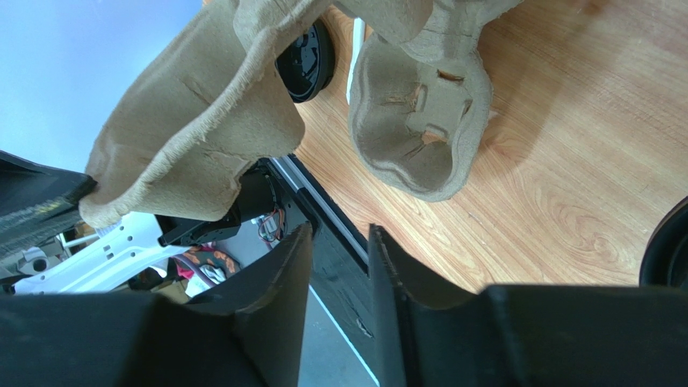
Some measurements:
### distance camera the surface at 178,138
I'd estimate 11.4cm.

### Which one is more distant from the lens: the surface at 407,88 or the surface at 517,34?
the surface at 407,88

### Estimate the distance between the camera and the surface at 92,191.
The depth is 13.2cm.

### Judging from the image, how far is the surface at 539,237 from the surface at 178,138?
I get 22.0cm.

### the surface at 539,237 or the surface at 355,131 nearer to camera
The surface at 539,237, I think.

### I want to know how far the surface at 92,191 is from the surface at 214,208.
About 4.5cm, straight-line.

### Let me know the depth of the surface at 214,208.
It's about 14.4cm away.

### How distant is the surface at 407,88 from the surface at 355,131?
My estimate is 5.0cm.

